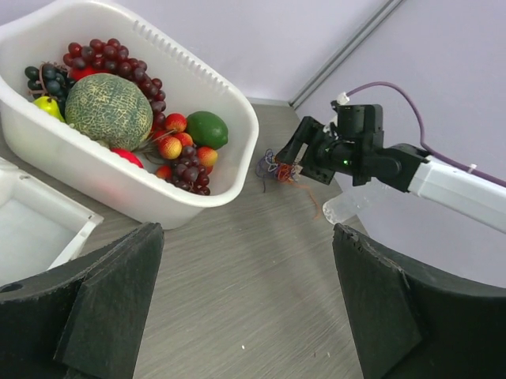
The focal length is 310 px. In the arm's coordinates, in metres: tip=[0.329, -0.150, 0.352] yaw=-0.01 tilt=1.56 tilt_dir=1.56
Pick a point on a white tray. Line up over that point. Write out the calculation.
White tray: pixel (46, 228)
Spot straight below the gripper: (96, 355)
Gap right in the image ~ -0.104 m
Gap up in the image ~ 0.139 m
Image right, in the arm's axes = (cos(yaw), sin(yaw)) = (cos(-0.01), sin(-0.01)) = (1.000, -0.010)
Image up, in the arm's axes = (-sin(yaw), cos(yaw)) = (0.010, 1.000)
Move = gap right * image right + gap up * image up = -0.104 * (1.000, -0.010) + 0.139 * (0.010, 1.000) = (-0.103, 0.140) m
Target = tip + move = (0.329, -0.150) + (-0.103, 0.140) = (0.226, -0.010) m
Distance to move = sqrt((-0.103)**2 + 0.140**2) = 0.174 m
Lined up to begin with (within 0.02 m)? 0.174 >= 0.02, so no
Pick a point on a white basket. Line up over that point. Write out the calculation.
White basket: pixel (39, 37)
Spot straight below the gripper: (96, 355)
Gap right in the image ~ -0.199 m
Gap up in the image ~ 0.340 m
Image right, in the arm's axes = (cos(yaw), sin(yaw)) = (cos(-0.01), sin(-0.01)) = (1.000, -0.010)
Image up, in the arm's axes = (-sin(yaw), cos(yaw)) = (0.010, 1.000)
Move = gap right * image right + gap up * image up = -0.199 * (1.000, -0.010) + 0.340 * (0.010, 1.000) = (-0.196, 0.342) m
Target = tip + move = (0.329, -0.150) + (-0.196, 0.342) = (0.133, 0.192) m
Distance to move = sqrt((-0.196)**2 + 0.342**2) = 0.394 m
Lined up to begin with (within 0.02 m)? 0.394 >= 0.02, so no
